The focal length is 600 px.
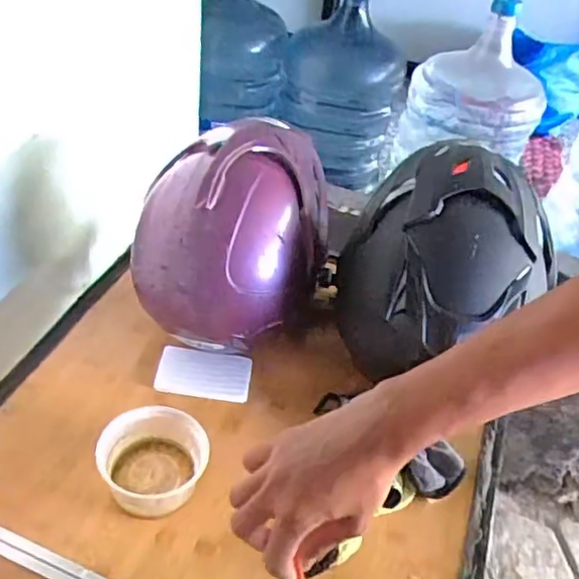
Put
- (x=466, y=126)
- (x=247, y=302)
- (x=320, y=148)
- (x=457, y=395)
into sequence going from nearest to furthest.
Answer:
(x=457, y=395)
(x=247, y=302)
(x=466, y=126)
(x=320, y=148)

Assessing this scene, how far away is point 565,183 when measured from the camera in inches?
53.56

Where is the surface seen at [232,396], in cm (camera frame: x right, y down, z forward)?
(-7.3, 13.8, 77.4)

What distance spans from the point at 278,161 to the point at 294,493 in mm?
446

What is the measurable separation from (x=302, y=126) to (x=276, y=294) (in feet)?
2.543

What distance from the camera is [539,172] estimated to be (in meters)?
1.629

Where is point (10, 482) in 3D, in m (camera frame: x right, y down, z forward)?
(-0.304, 0.210, 0.645)

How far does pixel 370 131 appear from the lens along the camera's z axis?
134.9cm

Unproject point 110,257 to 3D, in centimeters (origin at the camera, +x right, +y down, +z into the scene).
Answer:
(-33.4, -6.0, 112.0)

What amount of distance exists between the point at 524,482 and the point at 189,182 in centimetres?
114.7

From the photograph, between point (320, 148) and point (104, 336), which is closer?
point (104, 336)

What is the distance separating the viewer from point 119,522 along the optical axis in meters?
0.626

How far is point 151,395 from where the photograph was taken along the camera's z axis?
769 mm

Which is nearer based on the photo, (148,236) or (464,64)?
(148,236)

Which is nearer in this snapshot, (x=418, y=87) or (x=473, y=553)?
(x=473, y=553)

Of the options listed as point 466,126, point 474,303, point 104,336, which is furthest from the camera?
point 466,126

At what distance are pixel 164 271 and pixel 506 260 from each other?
373mm

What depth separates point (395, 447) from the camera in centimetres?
41.6

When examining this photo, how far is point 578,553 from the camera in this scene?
4.487 ft

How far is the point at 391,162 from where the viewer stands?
4.638 feet

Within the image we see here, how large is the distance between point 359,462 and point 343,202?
87.7 centimetres

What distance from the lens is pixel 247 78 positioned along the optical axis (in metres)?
1.429

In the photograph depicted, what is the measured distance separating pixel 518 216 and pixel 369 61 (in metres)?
0.757
